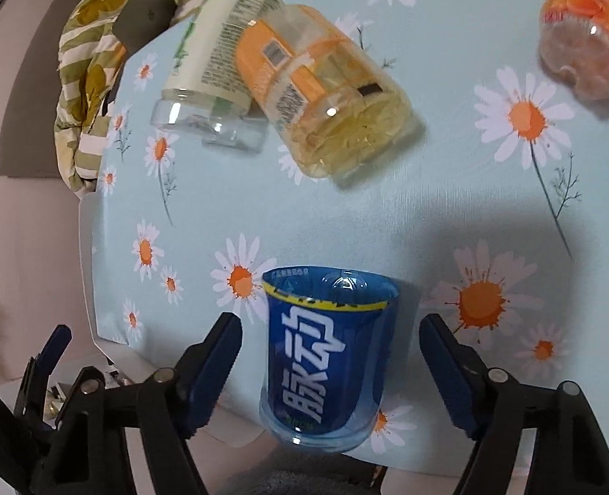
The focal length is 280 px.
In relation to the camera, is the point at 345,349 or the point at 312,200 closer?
the point at 345,349

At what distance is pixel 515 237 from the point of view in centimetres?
11.3

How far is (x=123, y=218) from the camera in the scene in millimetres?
277

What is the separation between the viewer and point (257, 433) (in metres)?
0.195

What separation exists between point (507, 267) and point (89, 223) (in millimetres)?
418

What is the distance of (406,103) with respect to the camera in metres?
0.109

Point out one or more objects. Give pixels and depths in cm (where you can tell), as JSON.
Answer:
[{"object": "green label", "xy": [211, 69], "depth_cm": 12.9}, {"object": "blue cup", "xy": [325, 358], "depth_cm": 10.2}, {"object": "orange label", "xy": [309, 83], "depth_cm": 9.6}, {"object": "desk", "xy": [419, 225], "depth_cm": 13.8}, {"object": "orange jar", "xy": [591, 33]}]

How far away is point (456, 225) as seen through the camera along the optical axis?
0.128 m

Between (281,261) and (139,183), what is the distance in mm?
194

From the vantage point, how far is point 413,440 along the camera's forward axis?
144mm

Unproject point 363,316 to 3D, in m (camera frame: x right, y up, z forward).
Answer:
(0.021, -0.025, 0.099)

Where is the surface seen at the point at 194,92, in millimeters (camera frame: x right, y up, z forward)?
(-63, 86, 132)

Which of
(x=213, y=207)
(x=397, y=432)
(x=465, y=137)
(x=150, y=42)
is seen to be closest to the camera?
(x=465, y=137)

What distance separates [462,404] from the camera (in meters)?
0.065

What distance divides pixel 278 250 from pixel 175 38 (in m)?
0.271

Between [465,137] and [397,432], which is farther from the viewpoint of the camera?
[397,432]

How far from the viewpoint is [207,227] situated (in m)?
0.208

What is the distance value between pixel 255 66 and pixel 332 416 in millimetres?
161
